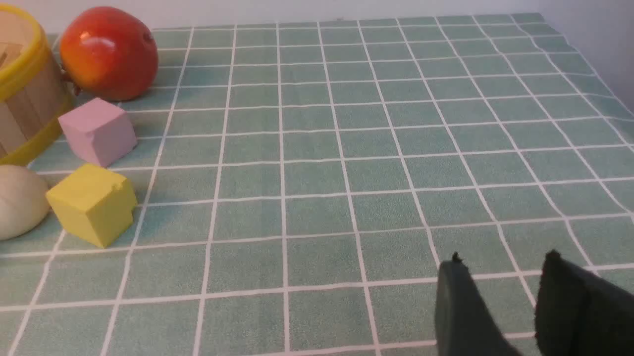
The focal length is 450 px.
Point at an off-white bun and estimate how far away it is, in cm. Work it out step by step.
Pixel: (17, 201)
Edges: (25, 167), (25, 233)
Span in the image = 233 - 167 = 66 px
Real span: about 4.3 cm
Depth = focal length * real span / span in the image = 450 * 4.3 / 66 = 29.3 cm
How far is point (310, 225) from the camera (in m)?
0.303
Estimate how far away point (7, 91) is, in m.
0.317
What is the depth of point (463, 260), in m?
0.283
